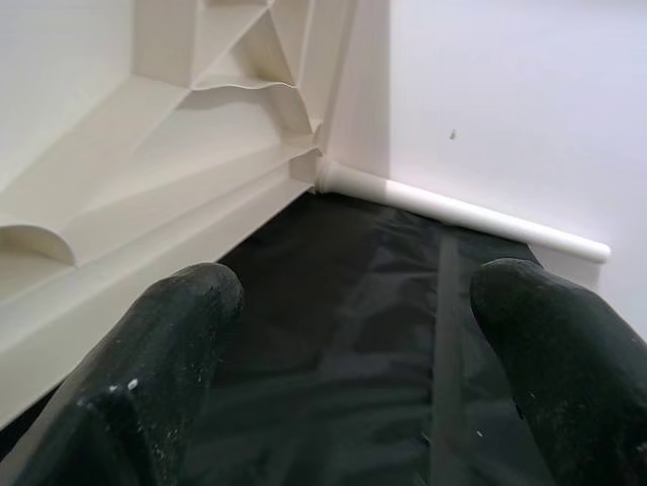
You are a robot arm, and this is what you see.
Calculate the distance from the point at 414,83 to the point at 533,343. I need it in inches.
18.9 in
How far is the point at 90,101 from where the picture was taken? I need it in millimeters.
189 mm
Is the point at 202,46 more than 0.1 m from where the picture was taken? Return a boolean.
True
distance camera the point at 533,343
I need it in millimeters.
76 mm
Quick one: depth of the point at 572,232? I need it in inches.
18.8 in
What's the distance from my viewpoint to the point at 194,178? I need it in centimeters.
29.6 cm
